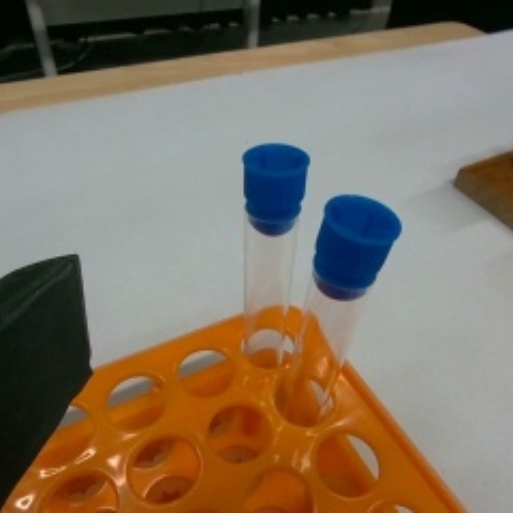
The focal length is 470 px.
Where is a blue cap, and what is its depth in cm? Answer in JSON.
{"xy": [274, 163], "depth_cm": 11.6}
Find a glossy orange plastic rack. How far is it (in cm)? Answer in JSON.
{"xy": [174, 441], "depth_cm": 13.3}
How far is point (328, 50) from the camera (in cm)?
54.0
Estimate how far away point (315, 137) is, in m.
0.353
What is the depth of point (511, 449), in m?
0.187
